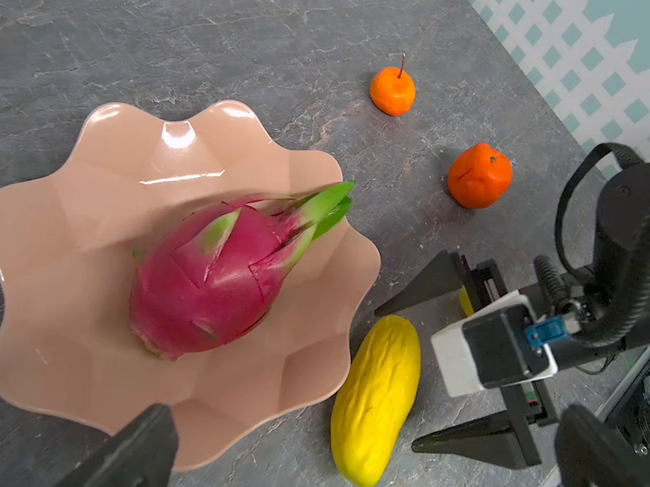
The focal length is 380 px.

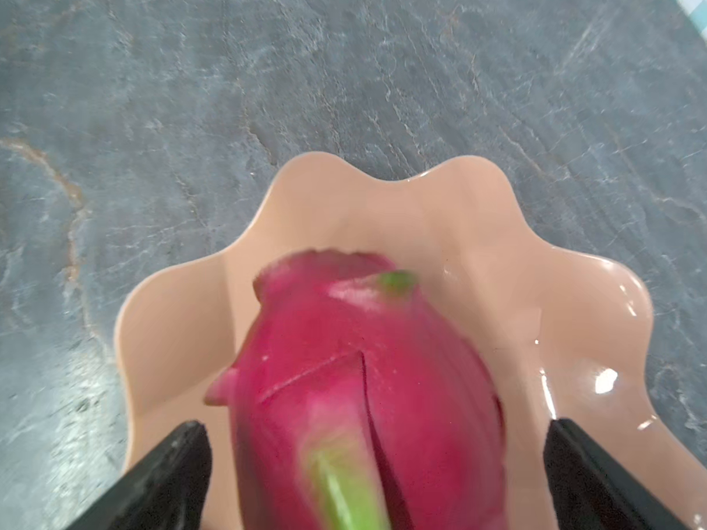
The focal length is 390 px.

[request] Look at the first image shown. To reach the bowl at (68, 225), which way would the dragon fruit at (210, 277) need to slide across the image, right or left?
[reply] left
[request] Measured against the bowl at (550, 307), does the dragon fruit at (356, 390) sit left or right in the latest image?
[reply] left
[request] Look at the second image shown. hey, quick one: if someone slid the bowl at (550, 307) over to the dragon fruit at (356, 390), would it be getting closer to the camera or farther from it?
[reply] closer
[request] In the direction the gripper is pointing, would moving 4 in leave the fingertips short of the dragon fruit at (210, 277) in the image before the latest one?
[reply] Yes.
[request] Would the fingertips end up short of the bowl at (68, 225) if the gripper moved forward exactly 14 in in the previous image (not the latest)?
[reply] No.
